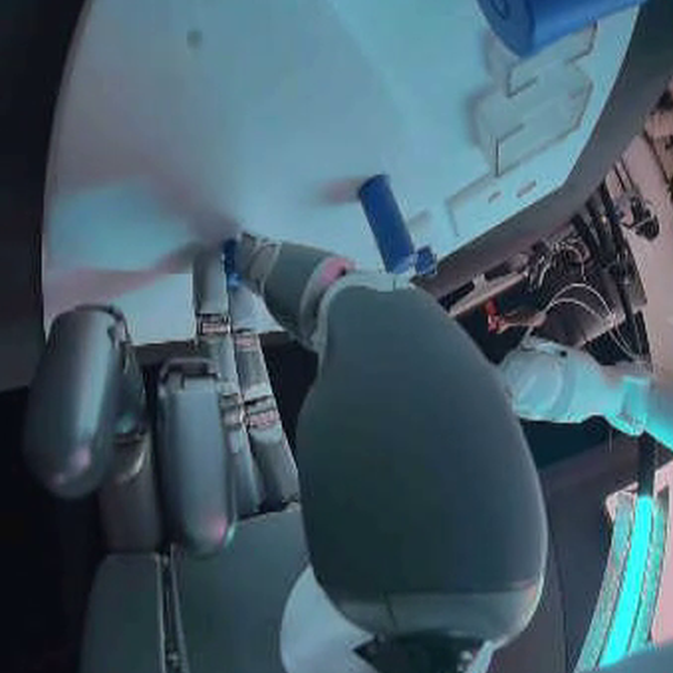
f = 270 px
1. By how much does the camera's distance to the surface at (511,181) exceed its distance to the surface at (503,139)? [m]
0.080
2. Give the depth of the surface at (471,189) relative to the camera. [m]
0.189
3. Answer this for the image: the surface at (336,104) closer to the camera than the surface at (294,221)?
Yes
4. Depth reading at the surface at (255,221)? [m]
0.125
